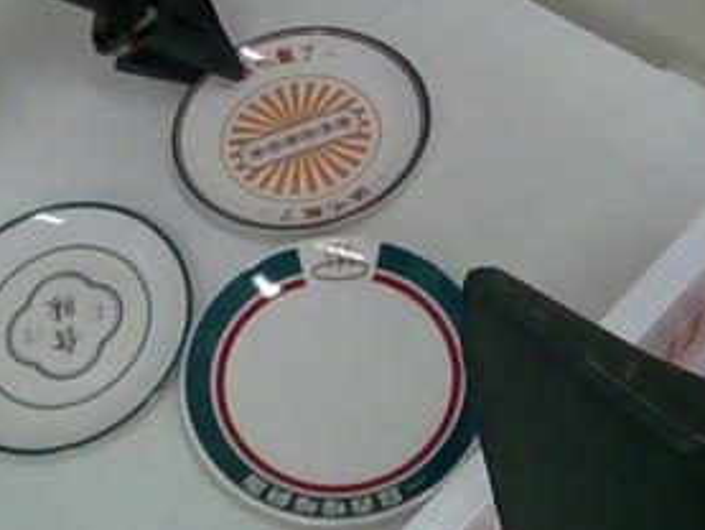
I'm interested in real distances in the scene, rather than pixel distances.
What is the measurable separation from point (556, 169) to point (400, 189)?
0.099 m

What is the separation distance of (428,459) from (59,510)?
211mm

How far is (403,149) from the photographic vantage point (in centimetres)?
68.1

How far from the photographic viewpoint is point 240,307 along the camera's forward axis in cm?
62.6

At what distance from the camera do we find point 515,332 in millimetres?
129

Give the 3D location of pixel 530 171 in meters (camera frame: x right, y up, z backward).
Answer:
(0.113, 0.061, -0.668)

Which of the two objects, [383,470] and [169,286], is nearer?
[383,470]

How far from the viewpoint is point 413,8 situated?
0.754 metres

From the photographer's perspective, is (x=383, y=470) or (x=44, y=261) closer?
(x=383, y=470)

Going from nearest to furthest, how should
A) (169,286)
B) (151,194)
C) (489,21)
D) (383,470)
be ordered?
(383,470), (169,286), (151,194), (489,21)

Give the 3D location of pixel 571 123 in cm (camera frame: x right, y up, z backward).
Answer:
(14.3, 9.5, -68.6)

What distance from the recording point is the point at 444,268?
2.085 feet

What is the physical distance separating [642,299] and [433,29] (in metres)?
0.353

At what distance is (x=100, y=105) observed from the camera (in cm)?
73.7

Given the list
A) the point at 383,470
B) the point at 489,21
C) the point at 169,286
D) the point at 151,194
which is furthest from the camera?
the point at 489,21

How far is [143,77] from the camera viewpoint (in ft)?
2.447

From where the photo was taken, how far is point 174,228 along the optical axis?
670 mm

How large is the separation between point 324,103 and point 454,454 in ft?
0.885

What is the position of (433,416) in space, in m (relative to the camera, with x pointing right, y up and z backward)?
(0.043, -0.082, -0.580)

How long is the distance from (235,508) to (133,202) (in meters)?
0.229

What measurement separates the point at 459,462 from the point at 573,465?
45.8cm

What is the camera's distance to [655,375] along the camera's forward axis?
10.6 cm
